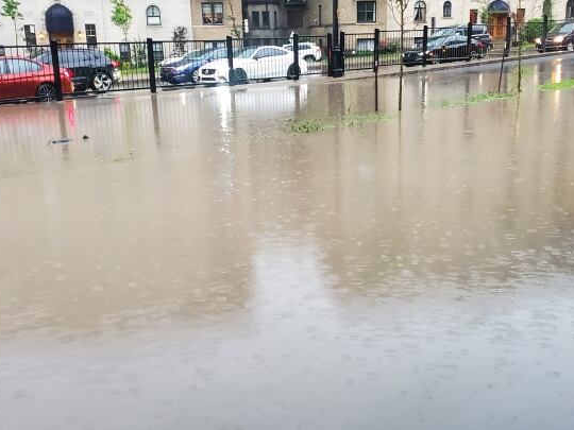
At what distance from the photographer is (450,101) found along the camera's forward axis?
15416 mm

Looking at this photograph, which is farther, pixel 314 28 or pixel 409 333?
pixel 314 28

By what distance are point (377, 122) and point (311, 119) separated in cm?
162

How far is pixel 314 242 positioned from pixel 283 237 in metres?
0.31

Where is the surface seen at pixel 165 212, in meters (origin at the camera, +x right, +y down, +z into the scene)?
(-1.20, -0.02, 6.58)

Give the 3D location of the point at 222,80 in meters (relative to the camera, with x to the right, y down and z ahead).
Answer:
(-2.32, -4.87, 24.07)

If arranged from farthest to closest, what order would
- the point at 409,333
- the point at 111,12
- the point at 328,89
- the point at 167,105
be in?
the point at 111,12, the point at 328,89, the point at 167,105, the point at 409,333

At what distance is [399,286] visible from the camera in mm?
4653

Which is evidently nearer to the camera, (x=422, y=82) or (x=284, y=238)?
(x=284, y=238)

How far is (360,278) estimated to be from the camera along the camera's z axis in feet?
15.8

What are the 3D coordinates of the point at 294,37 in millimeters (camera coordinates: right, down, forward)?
(290, -6400, 23998)

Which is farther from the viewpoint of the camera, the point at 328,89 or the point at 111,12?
the point at 111,12

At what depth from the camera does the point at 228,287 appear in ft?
15.5

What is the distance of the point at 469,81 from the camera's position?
21.6 metres

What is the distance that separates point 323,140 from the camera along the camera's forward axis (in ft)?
34.6

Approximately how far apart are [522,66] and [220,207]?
897 inches

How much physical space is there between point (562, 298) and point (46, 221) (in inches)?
182

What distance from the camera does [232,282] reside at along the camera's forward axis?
4787mm

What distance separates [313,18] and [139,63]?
38.6m

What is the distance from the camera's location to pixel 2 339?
158 inches

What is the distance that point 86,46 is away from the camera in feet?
76.1

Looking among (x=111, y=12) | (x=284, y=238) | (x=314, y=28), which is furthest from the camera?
(x=314, y=28)

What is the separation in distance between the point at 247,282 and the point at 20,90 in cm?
1585
